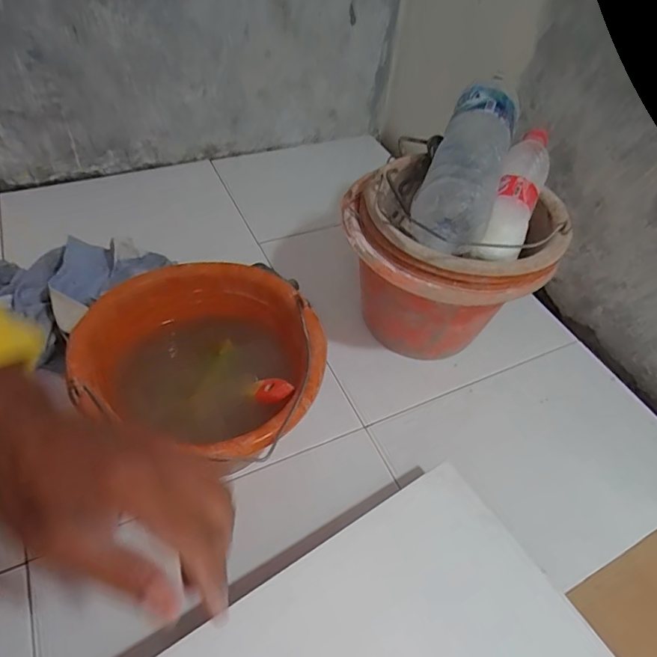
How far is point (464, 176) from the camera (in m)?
0.54
